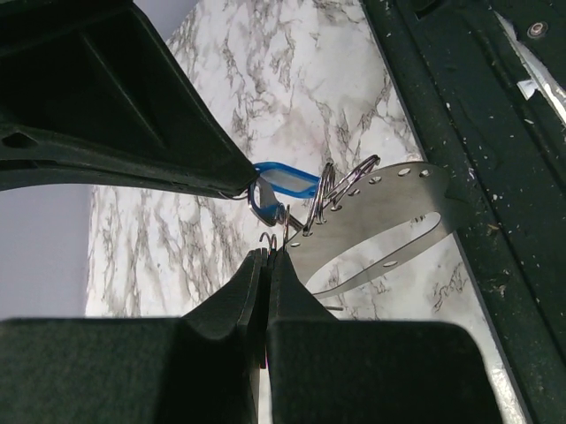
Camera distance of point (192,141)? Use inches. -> Roughly 5 in
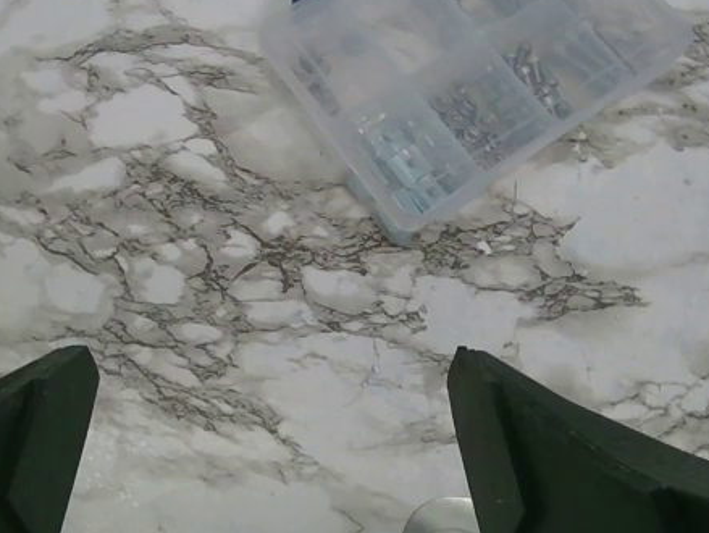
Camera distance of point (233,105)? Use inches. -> Roughly 14 in
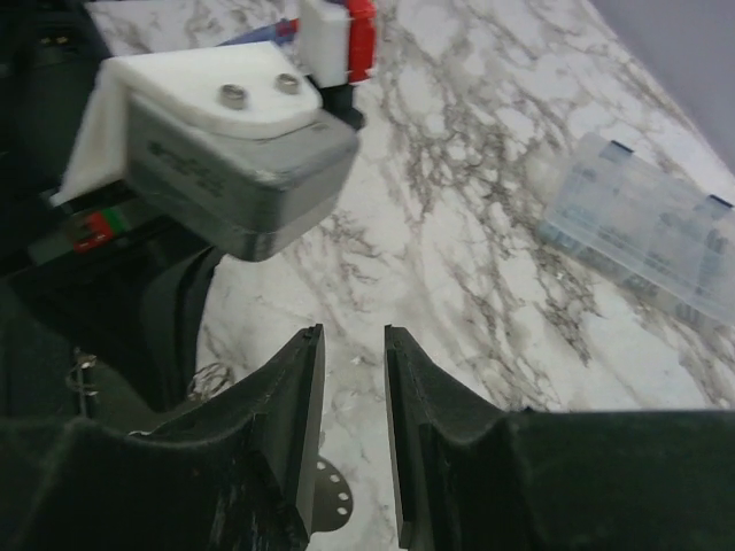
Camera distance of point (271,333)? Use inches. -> Roughly 15 in
